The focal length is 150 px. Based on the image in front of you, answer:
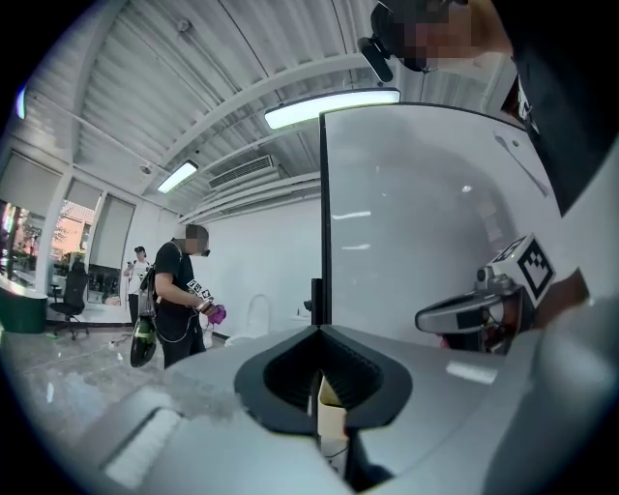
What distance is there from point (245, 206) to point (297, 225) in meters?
1.126

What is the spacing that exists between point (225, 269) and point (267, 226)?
106.6cm

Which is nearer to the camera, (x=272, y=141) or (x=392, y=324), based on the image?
(x=392, y=324)

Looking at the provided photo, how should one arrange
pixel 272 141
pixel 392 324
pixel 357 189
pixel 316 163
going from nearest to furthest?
pixel 392 324 < pixel 357 189 < pixel 272 141 < pixel 316 163

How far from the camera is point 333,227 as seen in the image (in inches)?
12.45

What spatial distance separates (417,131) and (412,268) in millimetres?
395

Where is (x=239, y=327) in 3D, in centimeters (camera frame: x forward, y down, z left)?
(201.9, 123.1, 116.2)

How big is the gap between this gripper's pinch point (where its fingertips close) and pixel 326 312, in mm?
187

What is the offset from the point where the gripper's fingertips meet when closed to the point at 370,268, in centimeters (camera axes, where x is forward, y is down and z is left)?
(17.3, -1.6, -11.0)

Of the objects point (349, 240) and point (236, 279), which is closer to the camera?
point (349, 240)

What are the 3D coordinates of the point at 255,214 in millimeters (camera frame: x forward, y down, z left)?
(2369, -612, 973)

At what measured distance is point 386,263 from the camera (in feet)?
0.910

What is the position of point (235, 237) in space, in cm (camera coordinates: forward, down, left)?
(239.4, -22.0, 135.9)

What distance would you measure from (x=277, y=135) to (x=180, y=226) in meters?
3.004

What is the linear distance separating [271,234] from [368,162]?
2.022 m

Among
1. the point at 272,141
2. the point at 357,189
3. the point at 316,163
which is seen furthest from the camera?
the point at 316,163

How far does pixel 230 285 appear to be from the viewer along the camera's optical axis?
2.218 metres

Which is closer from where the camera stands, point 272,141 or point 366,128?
point 366,128

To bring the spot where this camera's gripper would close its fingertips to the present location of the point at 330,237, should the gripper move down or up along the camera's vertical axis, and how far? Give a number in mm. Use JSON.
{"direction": "up", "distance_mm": 80}

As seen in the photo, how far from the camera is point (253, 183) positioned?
1929mm

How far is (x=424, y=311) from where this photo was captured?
0.141 metres

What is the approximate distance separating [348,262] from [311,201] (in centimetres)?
197.1

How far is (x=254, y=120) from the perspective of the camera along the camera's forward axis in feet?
4.098

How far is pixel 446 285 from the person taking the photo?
23.5 cm

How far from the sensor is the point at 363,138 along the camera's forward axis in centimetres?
34.2

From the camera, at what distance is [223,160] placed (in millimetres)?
1589

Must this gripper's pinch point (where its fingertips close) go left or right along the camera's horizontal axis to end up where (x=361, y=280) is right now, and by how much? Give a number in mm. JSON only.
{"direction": "right", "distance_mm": 90}
